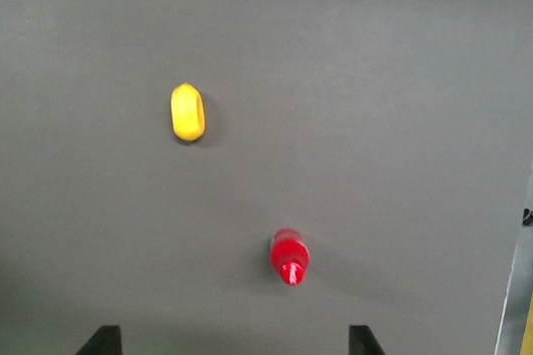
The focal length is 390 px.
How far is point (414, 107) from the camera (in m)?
0.598
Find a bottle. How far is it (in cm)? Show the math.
Pixel: (289, 252)
Edge pixels: (270, 256), (309, 256)
Size in pixels = 309 − 270 = 39 px
Actual size ≈ 5.0 cm
Distance = focal length × actual size ÷ size in pixels = 390 × 5.0 ÷ 39 = 50.0 cm
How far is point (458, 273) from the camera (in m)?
0.616
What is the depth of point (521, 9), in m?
0.586
